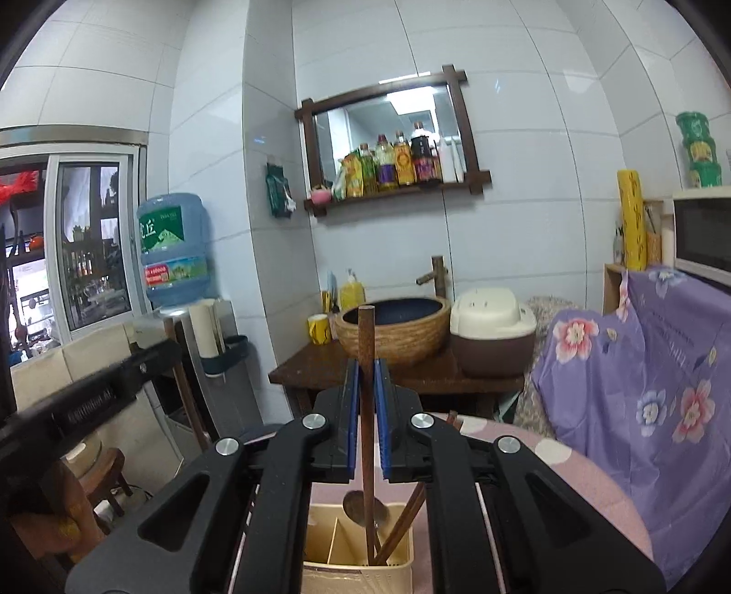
Prompt: How far from the camera would you say pixel (576, 325) is, in mm? A rough figure will do. Digits only.
Response: 580

Prompt: Find the distance between pixel (333, 290) and the camera. Give it in mm. A rough figure will do. Digits only.
Response: 1226

Prompt: How far away does pixel (274, 329) sit from the point where this was shot, in mm? A rough figure will do. Digits only.
Response: 955

